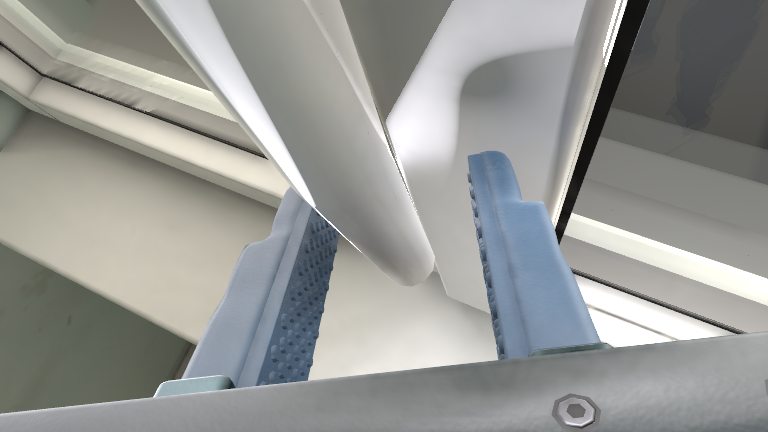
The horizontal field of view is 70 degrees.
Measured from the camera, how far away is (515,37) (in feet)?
0.362

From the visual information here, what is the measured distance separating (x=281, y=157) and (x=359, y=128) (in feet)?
0.035

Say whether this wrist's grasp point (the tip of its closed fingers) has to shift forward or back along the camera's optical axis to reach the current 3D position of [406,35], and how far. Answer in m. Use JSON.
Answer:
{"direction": "back", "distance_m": 0.026}

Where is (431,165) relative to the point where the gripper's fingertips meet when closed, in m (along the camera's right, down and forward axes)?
(0.012, -0.013, 0.040)

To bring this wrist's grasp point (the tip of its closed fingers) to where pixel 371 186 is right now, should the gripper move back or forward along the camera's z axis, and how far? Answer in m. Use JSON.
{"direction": "back", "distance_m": 0.068}

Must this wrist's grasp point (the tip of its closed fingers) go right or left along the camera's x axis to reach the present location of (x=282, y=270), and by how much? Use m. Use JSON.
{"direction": "left", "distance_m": 0.026}

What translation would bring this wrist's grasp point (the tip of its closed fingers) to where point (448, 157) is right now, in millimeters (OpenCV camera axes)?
(17, -14, 27)

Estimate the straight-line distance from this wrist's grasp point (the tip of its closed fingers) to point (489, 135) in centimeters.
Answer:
3.1

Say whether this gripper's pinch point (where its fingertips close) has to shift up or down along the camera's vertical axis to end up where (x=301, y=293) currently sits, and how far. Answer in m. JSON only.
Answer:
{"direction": "down", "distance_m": 0.021}

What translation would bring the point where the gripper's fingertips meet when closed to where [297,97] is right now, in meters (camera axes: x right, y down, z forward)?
(-0.014, -0.008, -0.094)

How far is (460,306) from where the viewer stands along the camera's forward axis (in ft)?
1.523

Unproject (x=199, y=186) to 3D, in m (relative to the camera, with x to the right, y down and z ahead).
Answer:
(-0.187, -0.030, 0.555)

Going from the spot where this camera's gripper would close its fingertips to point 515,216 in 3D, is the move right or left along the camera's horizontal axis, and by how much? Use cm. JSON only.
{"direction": "right", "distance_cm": 2.3}

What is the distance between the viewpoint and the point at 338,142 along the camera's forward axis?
0.069 m

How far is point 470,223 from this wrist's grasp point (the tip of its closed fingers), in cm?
8.8

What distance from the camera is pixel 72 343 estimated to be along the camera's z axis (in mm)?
1062

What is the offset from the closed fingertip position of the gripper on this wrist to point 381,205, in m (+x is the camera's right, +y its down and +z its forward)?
(-0.005, 0.003, -0.061)

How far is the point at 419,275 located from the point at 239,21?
0.104 meters

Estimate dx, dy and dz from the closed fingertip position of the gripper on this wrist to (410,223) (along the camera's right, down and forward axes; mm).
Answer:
(1, 7, -41)
